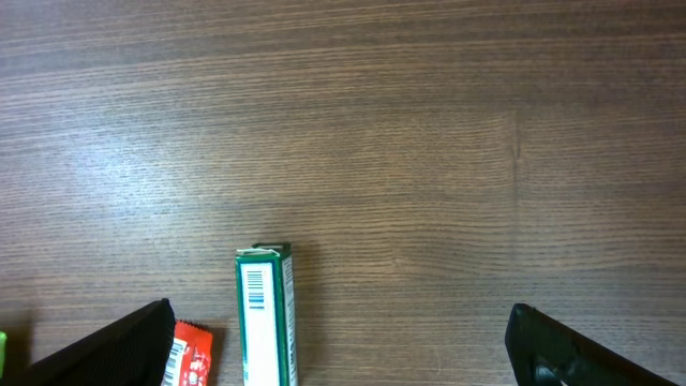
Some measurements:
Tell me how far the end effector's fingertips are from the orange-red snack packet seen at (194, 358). about 0.166 meters
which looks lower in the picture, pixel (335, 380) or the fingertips pixel (335, 380)
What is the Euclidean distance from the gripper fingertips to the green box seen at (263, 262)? about 0.104 meters
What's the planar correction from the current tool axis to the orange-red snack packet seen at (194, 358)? 0.091 meters left, then 0.113 meters down
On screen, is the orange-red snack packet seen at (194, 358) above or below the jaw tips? below
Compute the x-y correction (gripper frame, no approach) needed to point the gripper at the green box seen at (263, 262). 0.042 meters left, then 0.042 meters down
